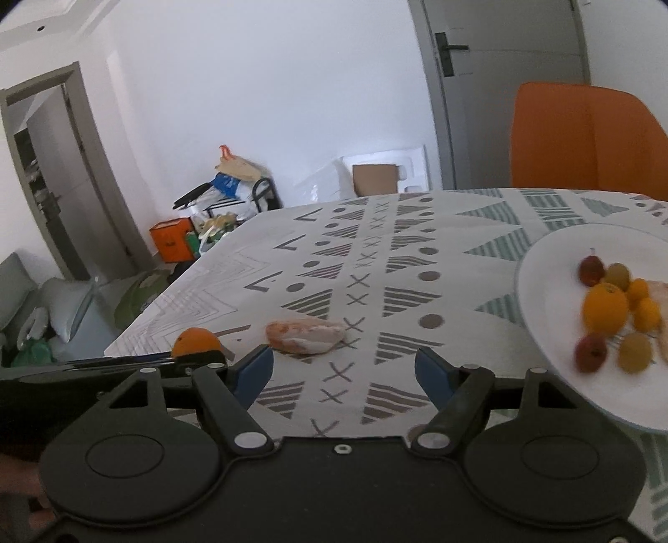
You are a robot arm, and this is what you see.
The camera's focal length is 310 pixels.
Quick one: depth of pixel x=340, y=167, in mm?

1616 mm

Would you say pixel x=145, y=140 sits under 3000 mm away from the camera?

Yes

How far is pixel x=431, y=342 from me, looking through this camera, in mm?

218 mm

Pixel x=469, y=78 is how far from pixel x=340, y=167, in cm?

84.2 cm

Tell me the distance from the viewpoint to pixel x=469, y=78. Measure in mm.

1209 mm

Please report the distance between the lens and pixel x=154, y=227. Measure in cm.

229.0 cm

